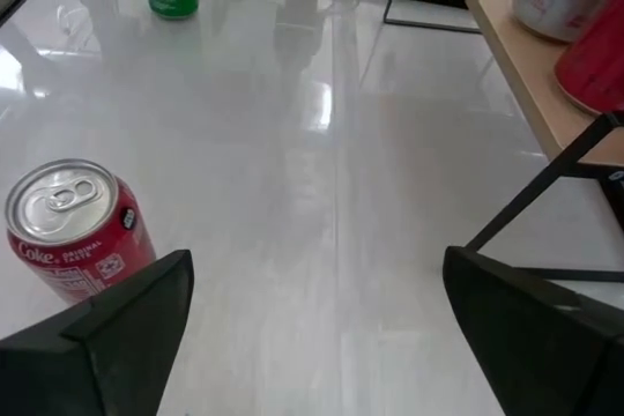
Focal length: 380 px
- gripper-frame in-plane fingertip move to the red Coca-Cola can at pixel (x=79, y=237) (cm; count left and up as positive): (11.2, -2.2)
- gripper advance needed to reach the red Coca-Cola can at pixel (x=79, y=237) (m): 0.071
